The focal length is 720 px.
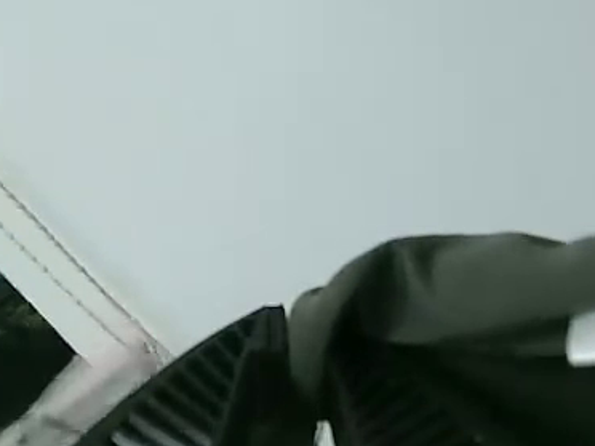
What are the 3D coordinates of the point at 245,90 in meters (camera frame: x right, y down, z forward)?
(-0.041, -0.106, 0.575)

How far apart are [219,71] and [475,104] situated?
0.20 meters

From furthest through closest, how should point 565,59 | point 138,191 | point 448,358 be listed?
1. point 138,191
2. point 565,59
3. point 448,358

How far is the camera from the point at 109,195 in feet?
1.98

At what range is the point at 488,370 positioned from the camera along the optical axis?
10.9 cm

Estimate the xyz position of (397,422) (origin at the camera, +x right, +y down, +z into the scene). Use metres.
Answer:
(0.014, 0.028, 0.100)

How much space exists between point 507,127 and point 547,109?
0.03m

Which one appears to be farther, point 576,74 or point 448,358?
point 576,74

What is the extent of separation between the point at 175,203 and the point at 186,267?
0.187ft

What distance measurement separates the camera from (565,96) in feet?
1.83

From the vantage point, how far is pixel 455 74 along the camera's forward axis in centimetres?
55.9

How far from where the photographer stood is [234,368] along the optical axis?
0.379 feet

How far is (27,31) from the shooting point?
1.861 feet

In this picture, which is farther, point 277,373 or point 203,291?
point 203,291

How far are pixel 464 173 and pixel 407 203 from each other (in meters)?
0.05

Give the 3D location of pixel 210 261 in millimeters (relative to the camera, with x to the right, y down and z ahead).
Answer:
(-74, 33, 619)

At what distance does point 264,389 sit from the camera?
12.4cm

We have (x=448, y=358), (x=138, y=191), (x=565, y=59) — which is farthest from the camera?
(x=138, y=191)

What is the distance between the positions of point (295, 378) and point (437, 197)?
18.76 inches

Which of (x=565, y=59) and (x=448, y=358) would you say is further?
(x=565, y=59)

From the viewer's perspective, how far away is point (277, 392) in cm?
12.6

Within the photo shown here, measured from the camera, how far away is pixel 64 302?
0.62 metres

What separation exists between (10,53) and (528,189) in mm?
424
